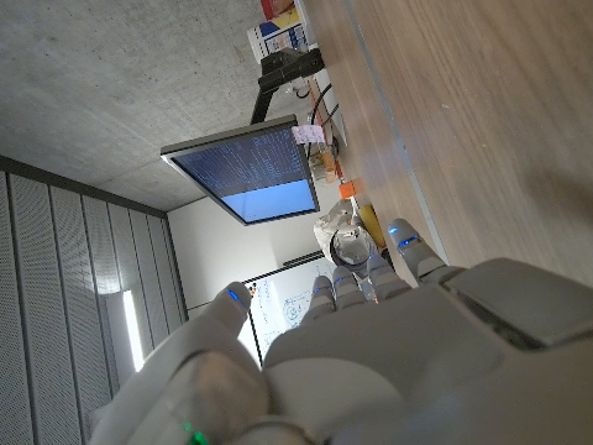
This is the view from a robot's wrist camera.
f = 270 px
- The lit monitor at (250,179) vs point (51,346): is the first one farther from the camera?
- nope
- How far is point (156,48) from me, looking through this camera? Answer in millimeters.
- 1154 mm
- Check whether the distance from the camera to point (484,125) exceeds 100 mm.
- yep
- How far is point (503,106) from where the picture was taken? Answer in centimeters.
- 13.6 cm
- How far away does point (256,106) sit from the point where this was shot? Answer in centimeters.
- 92.7 cm
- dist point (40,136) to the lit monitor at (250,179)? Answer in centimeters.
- 122.9 cm
